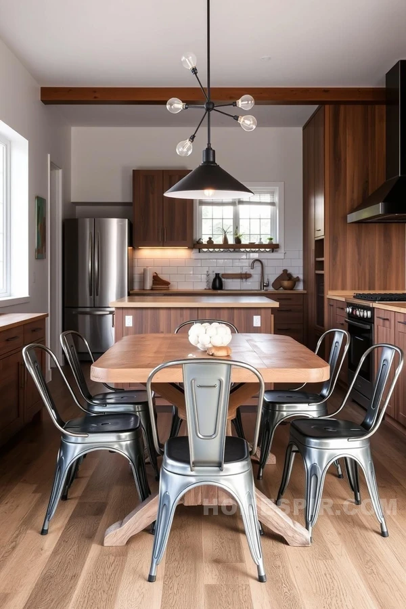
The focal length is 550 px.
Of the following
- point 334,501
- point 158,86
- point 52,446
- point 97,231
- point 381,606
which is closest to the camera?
point 381,606

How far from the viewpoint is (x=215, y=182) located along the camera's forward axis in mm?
2996

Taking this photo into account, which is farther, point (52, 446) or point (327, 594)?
point (52, 446)

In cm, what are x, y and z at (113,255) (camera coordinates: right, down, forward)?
(-111, -61, 682)

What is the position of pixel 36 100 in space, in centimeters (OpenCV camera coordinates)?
(-162, -199, 538)

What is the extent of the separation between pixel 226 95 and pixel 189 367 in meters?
4.20

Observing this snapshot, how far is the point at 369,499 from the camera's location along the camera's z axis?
9.18 ft

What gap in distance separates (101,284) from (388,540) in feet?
16.6

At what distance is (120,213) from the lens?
7602mm

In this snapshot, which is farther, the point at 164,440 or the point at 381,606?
the point at 164,440

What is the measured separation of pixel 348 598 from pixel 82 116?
621cm

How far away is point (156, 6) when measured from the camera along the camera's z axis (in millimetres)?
3789

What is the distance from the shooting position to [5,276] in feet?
16.7

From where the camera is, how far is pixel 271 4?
3760 mm

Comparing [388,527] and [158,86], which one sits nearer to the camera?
[388,527]

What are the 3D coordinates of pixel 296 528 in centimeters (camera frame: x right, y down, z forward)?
(39, 94, 232)

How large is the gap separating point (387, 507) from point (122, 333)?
2636 mm

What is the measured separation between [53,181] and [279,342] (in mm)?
4465

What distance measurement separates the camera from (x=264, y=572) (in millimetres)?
2074

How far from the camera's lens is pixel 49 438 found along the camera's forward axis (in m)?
3.79

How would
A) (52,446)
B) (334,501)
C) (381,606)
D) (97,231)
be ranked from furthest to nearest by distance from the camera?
1. (97,231)
2. (52,446)
3. (334,501)
4. (381,606)

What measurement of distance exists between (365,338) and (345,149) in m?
2.19

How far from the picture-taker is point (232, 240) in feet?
24.6
